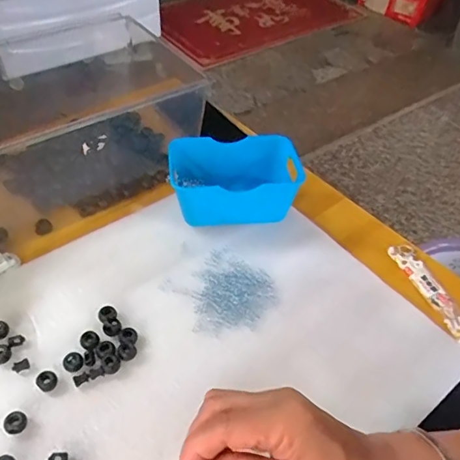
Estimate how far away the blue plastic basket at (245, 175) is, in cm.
55.9
